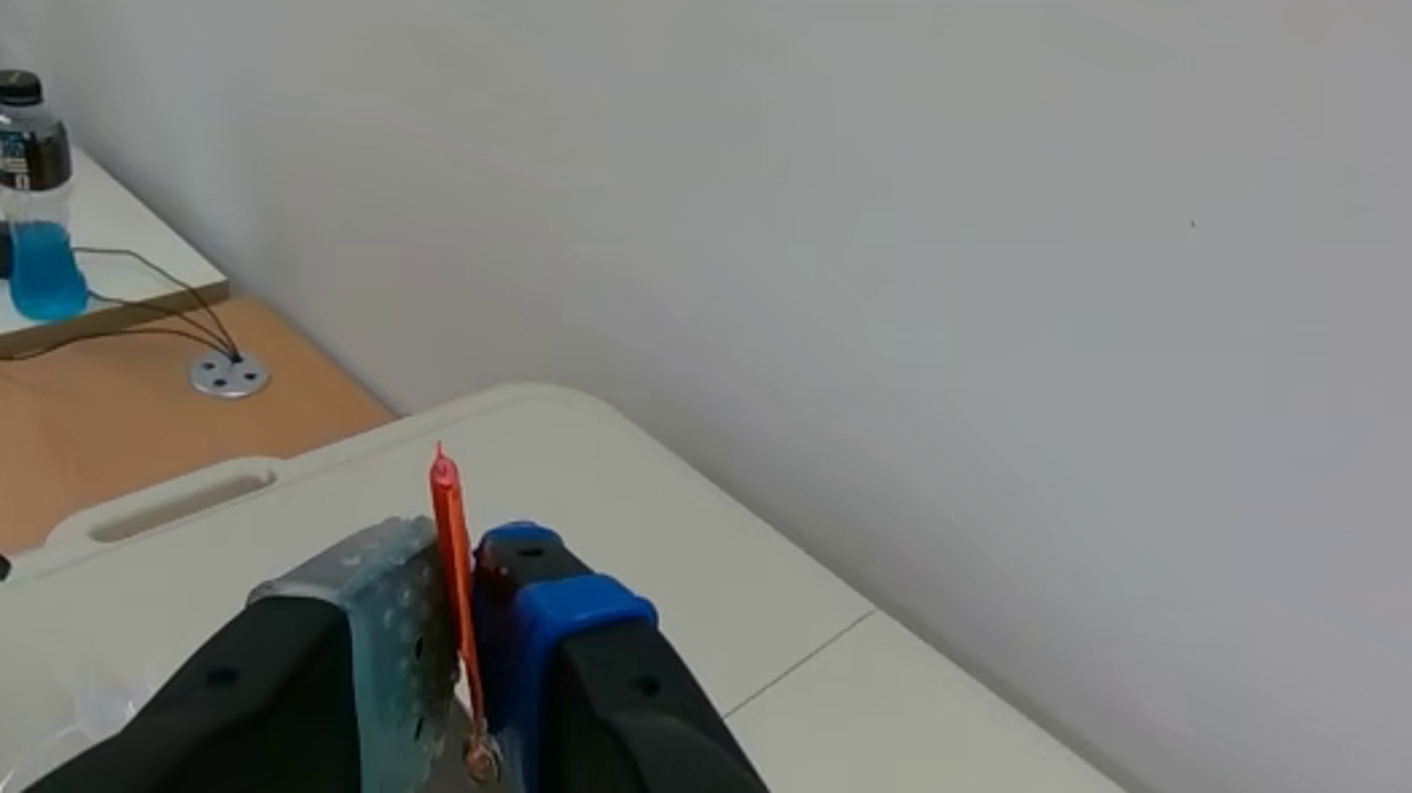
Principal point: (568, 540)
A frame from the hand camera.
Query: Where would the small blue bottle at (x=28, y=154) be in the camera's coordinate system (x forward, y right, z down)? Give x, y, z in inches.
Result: [35.7, -18.4, -13.2]
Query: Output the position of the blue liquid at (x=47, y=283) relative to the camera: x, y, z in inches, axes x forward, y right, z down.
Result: [39.7, -19.7, -9.8]
